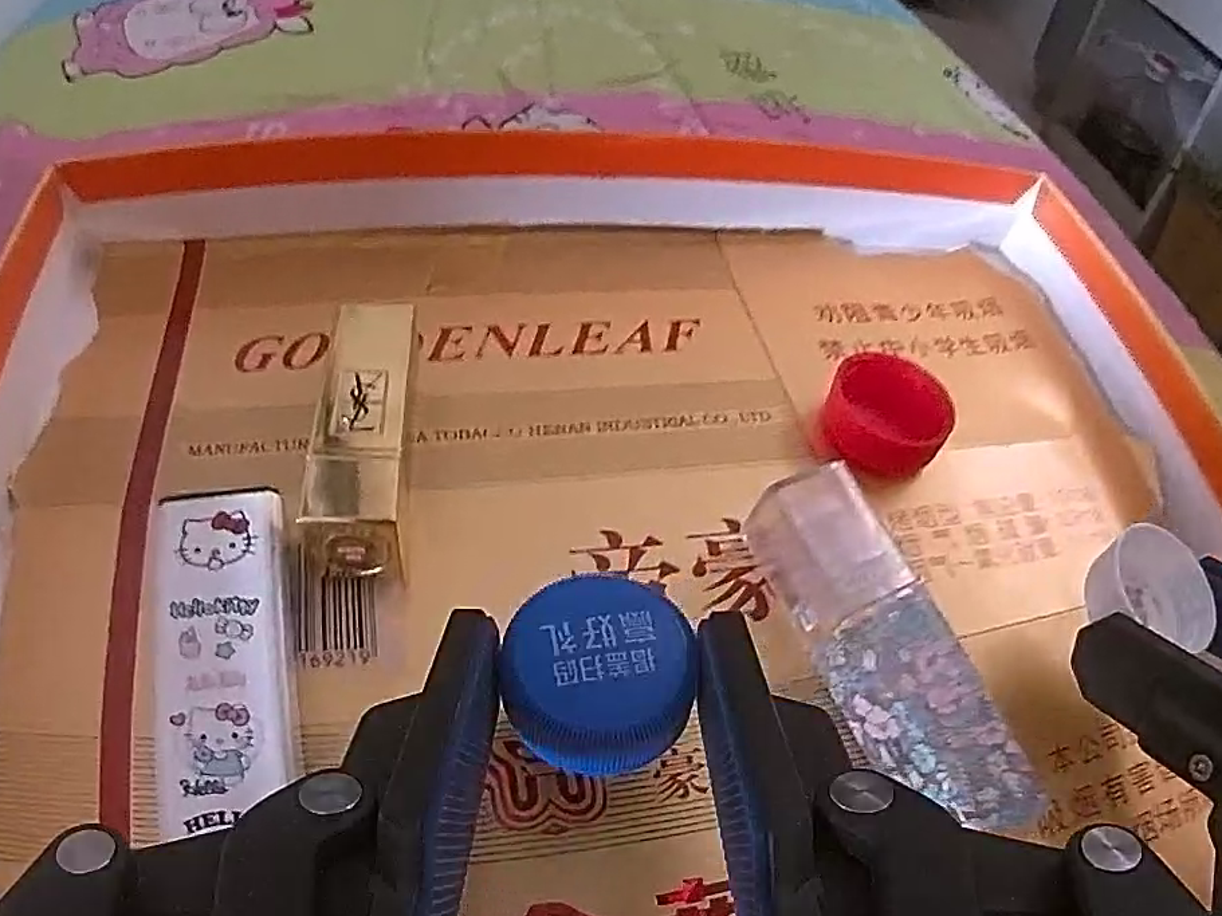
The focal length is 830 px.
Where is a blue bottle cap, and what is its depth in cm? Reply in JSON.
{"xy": [600, 690], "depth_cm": 11.1}
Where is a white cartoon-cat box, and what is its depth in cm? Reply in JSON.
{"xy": [217, 671], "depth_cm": 12.3}
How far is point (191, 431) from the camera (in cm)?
16.7
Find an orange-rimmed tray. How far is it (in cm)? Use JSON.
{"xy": [487, 157], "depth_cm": 20.5}
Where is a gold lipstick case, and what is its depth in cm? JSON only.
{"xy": [356, 440], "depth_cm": 14.8}
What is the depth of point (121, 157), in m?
0.179
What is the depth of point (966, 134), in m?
0.322
